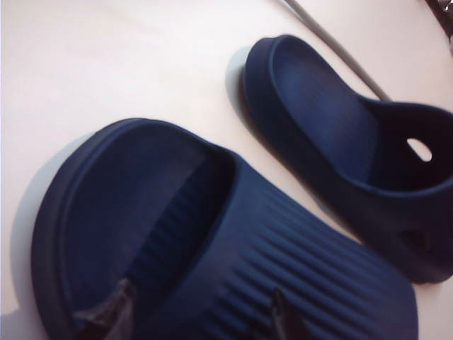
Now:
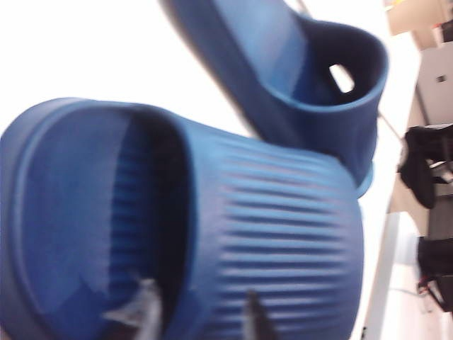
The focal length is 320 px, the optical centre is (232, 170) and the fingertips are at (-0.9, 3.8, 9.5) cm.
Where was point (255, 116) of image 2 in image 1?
[336, 201]
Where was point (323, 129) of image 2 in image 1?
[408, 212]
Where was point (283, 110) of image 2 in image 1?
[363, 197]
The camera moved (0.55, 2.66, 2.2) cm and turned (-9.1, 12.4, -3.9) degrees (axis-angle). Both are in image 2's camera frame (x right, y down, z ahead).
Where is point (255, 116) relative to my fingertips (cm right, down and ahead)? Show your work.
In image 1: (336, 201)
Lens distortion: small
Corrected for the turn = (336, 201) rotated by (9.1, -12.4, 3.9) degrees = (263, 154)
Disparity in y = 154 - 116 = 38 px
Pixels from centre = 154 - 170 = -16 px
Depth = (focal length × move down - pixels from centre × move ahead) / disparity = (320 × 2.66 - (-16) × 2.2) / 38 = (851.2 - (-35.2)) / 38 = 886.4 / 38 = 23.3 cm
Right of the camera = (x - centre x) × depth / focal length = (255 - 232) × 23.3 / 320 = 1.7 cm
Down from the camera = (y - centre y) × depth / focal length = (116 - 170) × 23.3 / 320 = -3.9 cm
Offset = (right, down, depth) - fingertips = (1.7, -3.9, 23.3) - (-0.9, 3.8, 9.5) = (2.6, -7.7, 13.8) cm
Between the fingers? no
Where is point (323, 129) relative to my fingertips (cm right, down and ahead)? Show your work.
In image 1: (408, 212)
Lens distortion: small
Corrected for the turn = (408, 212) rotated by (9.1, -12.4, 3.9) degrees = (324, 168)
Disparity in y = 168 - 129 = 39 px
Pixels from centre = 168 - 170 = -2 px
Depth = (focal length × move down - pixels from centre × move ahead) / disparity = (320 × 2.66 - (-2) × 2.2) / 39 = (851.2 - (-4.4)) / 39 = 855.6 / 39 = 21.9 cm
Right of the camera = (x - centre x) × depth / focal length = (323 - 232) × 21.9 / 320 = 6.2 cm
Down from the camera = (y - centre y) × depth / focal length = (129 - 170) × 21.9 / 320 = -2.8 cm
Offset = (right, down, depth) - fingertips = (6.2, -2.8, 21.9) - (-0.9, 3.8, 9.5) = (7.1, -6.6, 12.4) cm
Between the fingers? no
